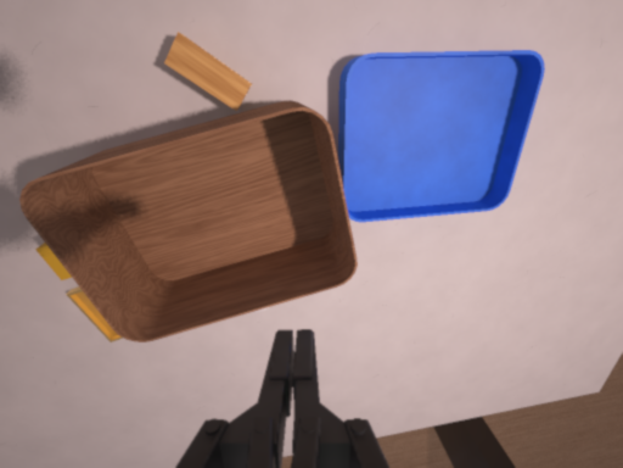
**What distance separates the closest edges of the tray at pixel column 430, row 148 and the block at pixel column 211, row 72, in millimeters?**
102

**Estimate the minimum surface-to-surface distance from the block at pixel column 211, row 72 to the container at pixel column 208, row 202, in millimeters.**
4

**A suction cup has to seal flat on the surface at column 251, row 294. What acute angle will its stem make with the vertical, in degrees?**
90

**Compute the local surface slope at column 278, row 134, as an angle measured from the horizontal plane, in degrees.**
0

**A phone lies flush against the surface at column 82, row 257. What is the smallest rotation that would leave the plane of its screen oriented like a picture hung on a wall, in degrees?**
0

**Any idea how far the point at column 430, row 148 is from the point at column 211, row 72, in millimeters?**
284

